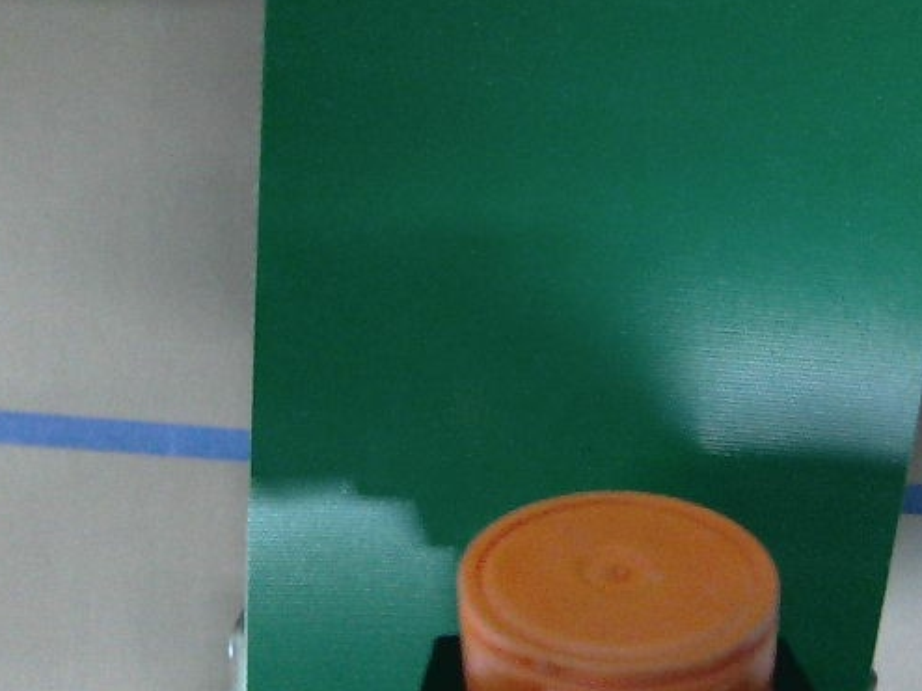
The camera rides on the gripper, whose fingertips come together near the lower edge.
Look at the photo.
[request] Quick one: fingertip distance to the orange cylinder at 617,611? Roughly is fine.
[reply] It's 5 cm.
